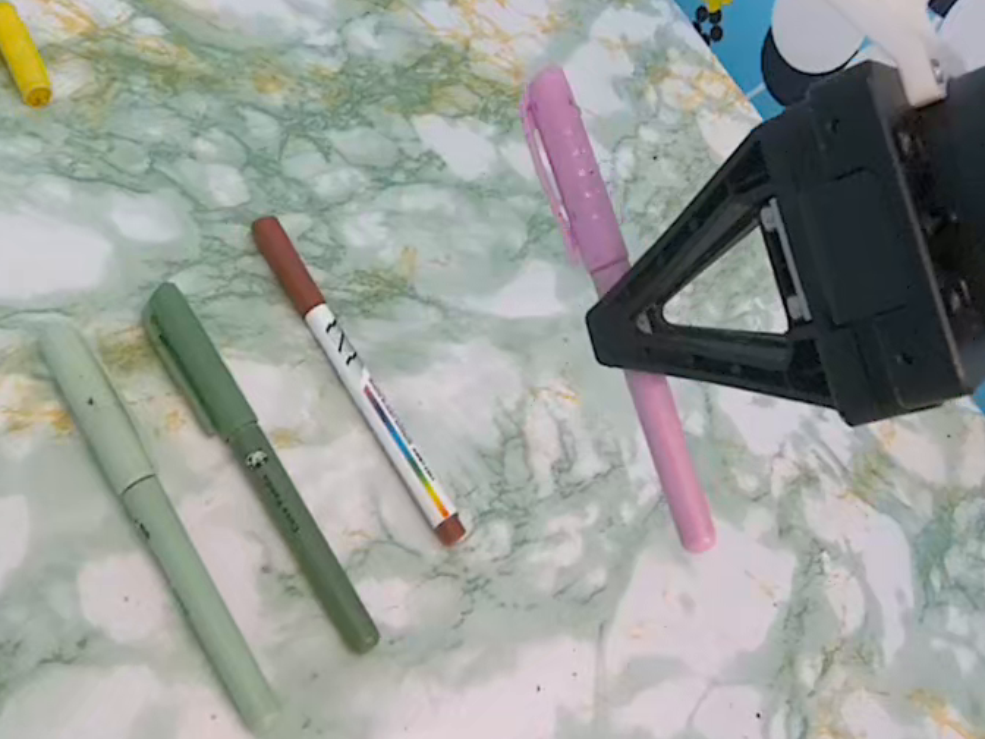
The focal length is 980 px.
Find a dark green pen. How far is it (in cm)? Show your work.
Pixel: (182, 340)
Endpoints: (152, 294), (365, 650)
Span in the image = sqrt((365 - 152)**2 + (650 - 294)**2) = 415 px
Physical span ~ 13.5 cm
Depth = focal length * physical span / span in the image = 980 * 13.5 / 415 = 31.9 cm
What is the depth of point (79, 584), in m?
0.288
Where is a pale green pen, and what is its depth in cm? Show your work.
Pixel: (65, 352)
Endpoints: (49, 324), (271, 723)
Span in the image = sqrt((271 - 49)**2 + (723 - 324)**2) = 457 px
Physical span ~ 13.7 cm
Depth = focal length * physical span / span in the image = 980 * 13.7 / 457 = 29.4 cm
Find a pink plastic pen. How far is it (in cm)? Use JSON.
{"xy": [563, 157], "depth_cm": 28.0}
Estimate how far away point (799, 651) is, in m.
0.431
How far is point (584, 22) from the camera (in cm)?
65.2
